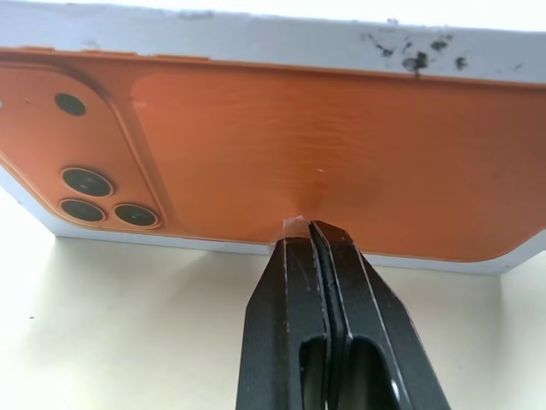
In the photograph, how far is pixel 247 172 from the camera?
0.084 meters

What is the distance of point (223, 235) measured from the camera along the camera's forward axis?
0.369ft

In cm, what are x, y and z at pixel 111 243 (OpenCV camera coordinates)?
(-6.5, 1.5, 13.5)

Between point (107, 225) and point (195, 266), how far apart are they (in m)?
0.035

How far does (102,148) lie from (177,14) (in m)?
0.043

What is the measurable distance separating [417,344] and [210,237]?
75mm

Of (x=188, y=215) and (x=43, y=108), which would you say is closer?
(x=43, y=108)

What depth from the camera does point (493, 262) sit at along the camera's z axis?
12.2 centimetres

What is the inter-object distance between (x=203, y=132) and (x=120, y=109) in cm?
1.8

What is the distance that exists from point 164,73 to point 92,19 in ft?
0.046

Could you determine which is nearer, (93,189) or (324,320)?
(324,320)

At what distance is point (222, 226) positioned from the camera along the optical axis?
10.8 centimetres

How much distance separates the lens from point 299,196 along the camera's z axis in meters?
0.090

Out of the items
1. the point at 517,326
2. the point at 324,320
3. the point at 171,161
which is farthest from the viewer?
the point at 517,326

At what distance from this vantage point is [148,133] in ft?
0.255

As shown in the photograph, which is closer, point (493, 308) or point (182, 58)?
point (182, 58)

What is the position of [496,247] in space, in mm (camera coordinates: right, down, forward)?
(70, 13, 104)

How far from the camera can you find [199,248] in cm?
13.1

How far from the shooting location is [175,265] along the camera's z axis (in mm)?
129

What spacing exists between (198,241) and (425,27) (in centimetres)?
9.9

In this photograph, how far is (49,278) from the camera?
0.424 ft

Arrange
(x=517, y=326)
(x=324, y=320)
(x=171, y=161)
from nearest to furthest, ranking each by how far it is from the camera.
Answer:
(x=324, y=320)
(x=171, y=161)
(x=517, y=326)

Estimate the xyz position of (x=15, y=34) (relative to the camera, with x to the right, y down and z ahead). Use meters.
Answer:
(-0.047, -0.032, 0.061)
